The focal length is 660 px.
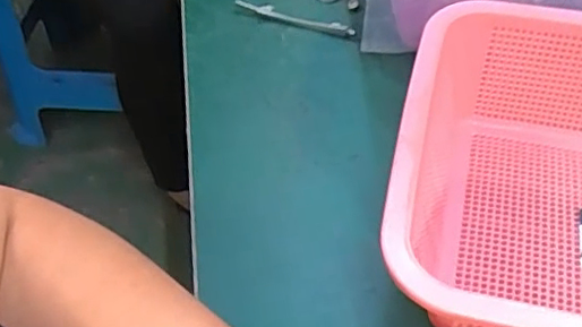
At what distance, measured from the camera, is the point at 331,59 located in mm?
499

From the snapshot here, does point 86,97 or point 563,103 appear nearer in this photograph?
point 563,103

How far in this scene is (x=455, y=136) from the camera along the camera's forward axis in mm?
424

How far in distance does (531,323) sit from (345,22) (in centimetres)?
32.1

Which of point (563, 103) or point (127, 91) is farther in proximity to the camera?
point (127, 91)

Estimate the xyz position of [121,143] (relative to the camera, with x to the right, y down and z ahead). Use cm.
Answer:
(-34.8, -4.2, 136.2)

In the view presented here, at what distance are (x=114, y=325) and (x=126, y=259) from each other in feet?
0.121

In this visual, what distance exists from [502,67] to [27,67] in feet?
3.685

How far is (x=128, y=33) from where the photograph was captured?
117.5 centimetres

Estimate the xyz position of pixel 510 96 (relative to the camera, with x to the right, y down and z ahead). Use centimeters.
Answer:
(14.5, -4.4, 43.3)

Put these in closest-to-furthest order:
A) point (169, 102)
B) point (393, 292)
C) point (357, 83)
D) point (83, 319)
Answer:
point (83, 319) → point (393, 292) → point (357, 83) → point (169, 102)

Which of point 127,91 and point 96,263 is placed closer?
point 96,263

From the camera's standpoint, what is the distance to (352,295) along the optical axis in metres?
0.368

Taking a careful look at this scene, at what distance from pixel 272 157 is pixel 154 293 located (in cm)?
16.8

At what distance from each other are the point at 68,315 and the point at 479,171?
0.263 metres

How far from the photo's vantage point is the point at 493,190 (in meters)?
0.408

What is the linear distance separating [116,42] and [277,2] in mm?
744

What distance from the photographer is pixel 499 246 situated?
15.06 inches

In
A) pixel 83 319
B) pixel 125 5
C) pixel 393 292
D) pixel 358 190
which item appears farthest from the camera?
pixel 125 5

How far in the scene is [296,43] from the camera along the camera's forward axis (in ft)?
1.685

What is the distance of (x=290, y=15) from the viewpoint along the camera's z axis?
1.746 ft

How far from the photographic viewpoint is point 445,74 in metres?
0.422

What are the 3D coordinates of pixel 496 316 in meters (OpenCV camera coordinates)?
(0.085, 0.063, 0.270)
